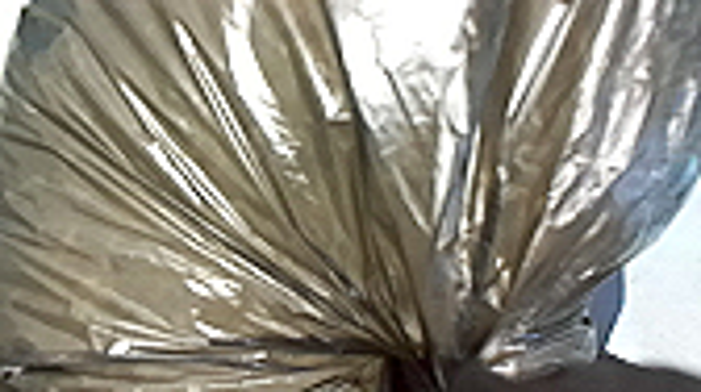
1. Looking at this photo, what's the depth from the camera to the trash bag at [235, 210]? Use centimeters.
13.1 centimeters
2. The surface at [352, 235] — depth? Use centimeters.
13.0 centimeters
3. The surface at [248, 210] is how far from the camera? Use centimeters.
13.1 centimeters
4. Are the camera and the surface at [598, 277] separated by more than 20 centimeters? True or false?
false
